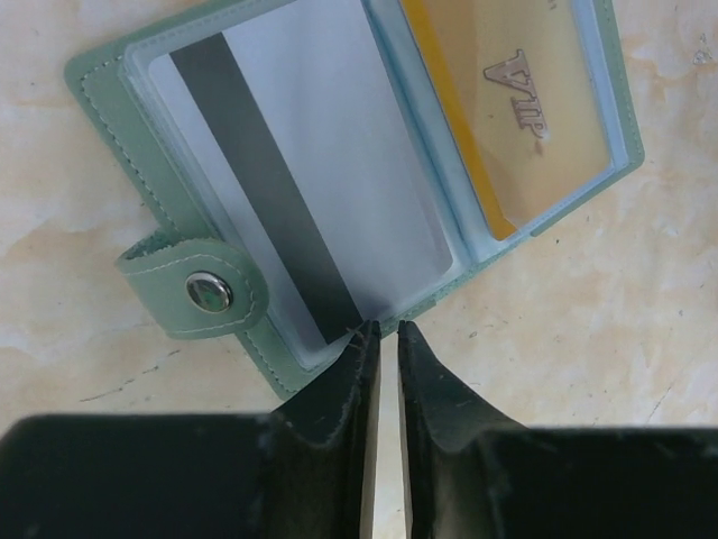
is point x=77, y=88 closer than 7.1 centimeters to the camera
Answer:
no
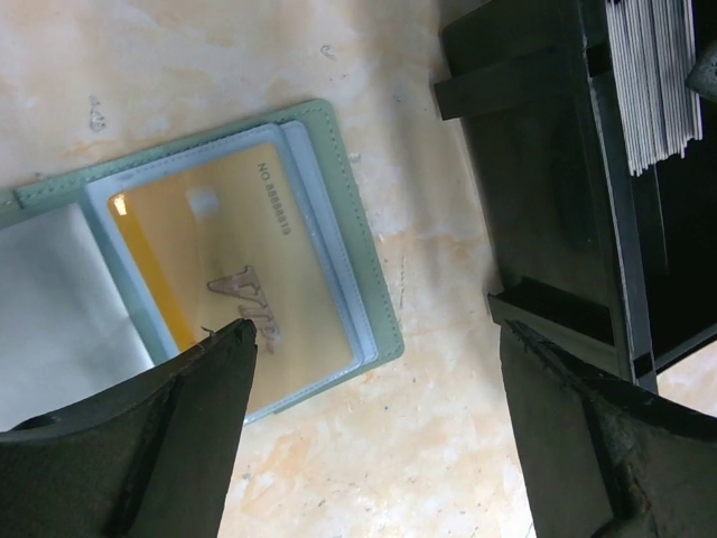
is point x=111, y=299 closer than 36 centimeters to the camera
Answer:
yes
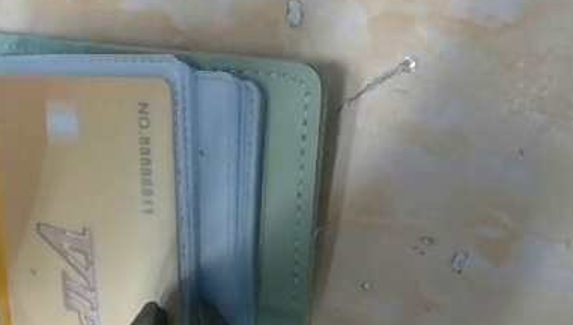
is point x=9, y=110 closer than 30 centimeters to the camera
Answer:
yes
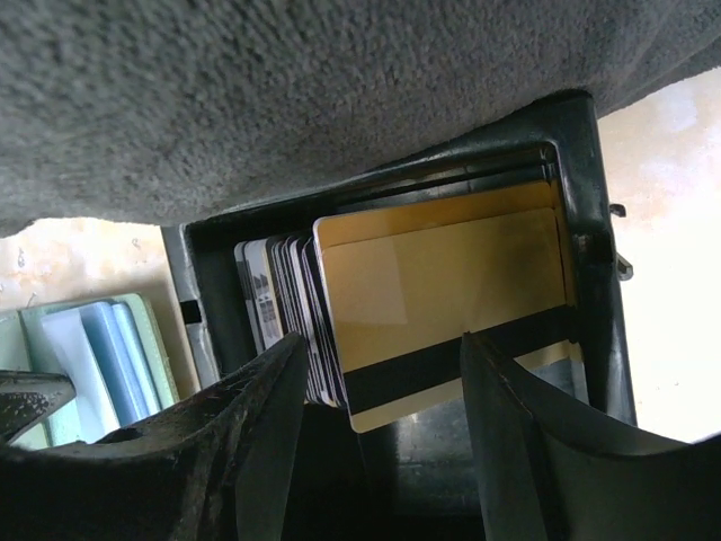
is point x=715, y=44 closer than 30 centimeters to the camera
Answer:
yes
